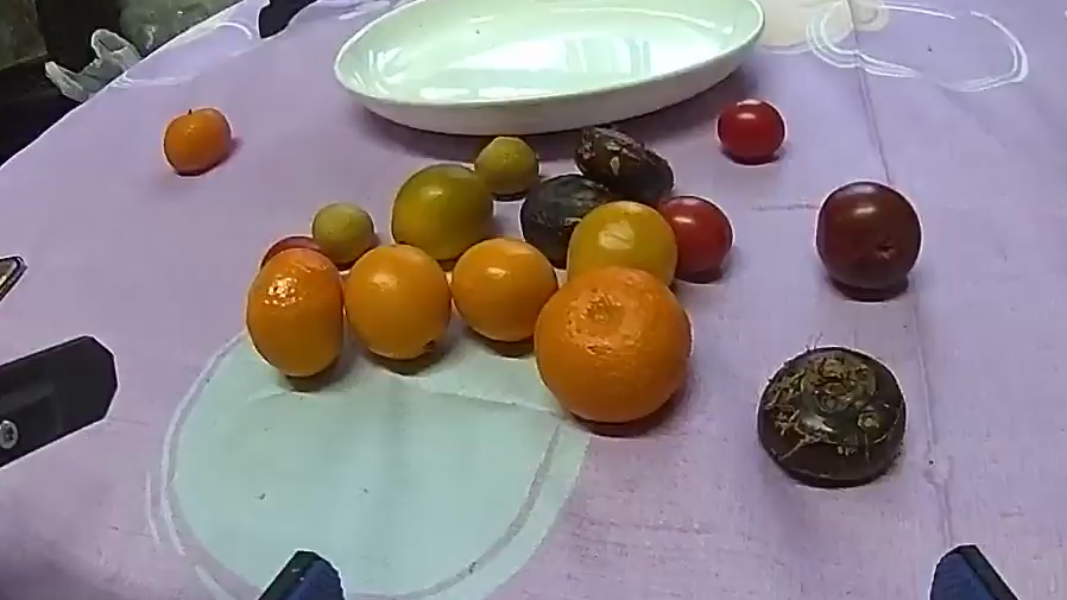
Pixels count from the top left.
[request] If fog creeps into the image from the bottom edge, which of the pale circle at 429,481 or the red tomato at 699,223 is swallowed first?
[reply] The pale circle.
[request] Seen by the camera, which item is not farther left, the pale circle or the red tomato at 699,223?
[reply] The red tomato.
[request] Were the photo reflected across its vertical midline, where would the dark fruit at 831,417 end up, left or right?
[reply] Left.
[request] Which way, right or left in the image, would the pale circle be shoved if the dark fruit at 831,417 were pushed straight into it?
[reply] Left.
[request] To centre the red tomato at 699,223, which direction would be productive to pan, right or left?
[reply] Right.
